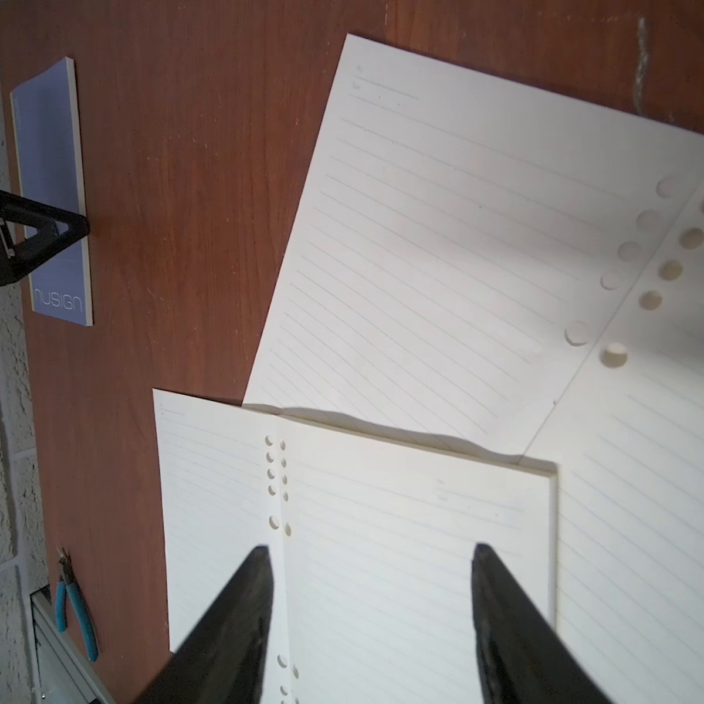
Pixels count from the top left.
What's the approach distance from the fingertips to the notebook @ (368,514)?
~8.0 centimetres

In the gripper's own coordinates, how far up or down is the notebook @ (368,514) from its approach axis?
down by 7.0 centimetres

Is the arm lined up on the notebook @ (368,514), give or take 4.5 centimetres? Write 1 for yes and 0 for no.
0

